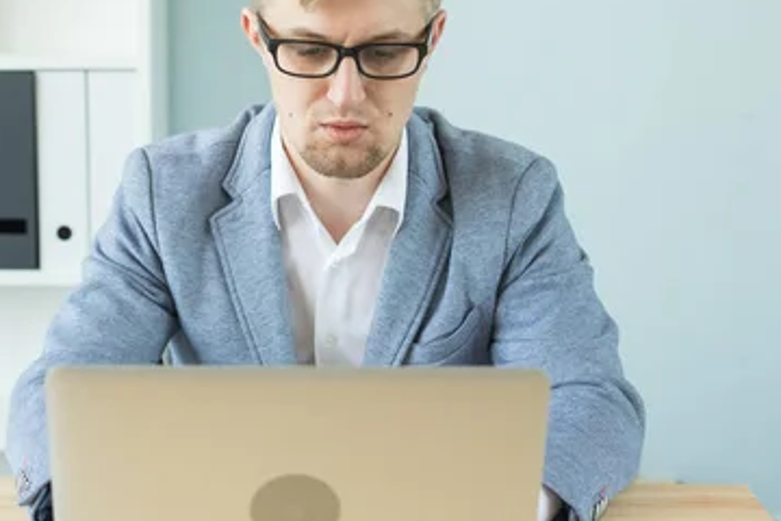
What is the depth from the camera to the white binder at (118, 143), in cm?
267.0
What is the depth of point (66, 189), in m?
2.680
